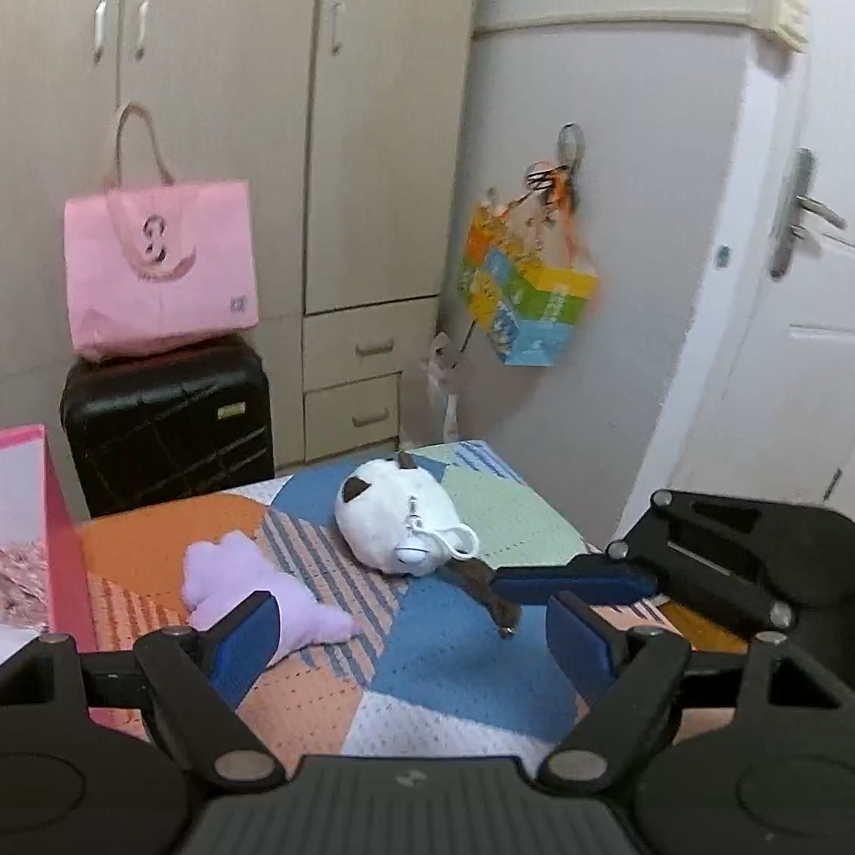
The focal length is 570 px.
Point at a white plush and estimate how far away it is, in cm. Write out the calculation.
Location: (394, 539)
Edge pixels: (360, 466), (433, 570)
Size in pixels = √((433 − 360)² + (570 − 466)²) = 127 px
Actual size ≈ 8.2 cm
Distance from the camera = focal length × actual size ÷ size in pixels = 570 × 8.2 ÷ 127 = 36.8 cm
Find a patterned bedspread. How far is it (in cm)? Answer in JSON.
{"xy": [428, 681], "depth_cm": 31.6}
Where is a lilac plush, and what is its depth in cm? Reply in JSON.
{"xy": [225, 571], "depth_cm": 32.3}
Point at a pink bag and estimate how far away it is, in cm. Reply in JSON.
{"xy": [162, 272], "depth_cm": 79.7}
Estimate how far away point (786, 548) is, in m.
0.153
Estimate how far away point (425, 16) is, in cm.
85.1
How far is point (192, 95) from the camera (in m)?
0.748
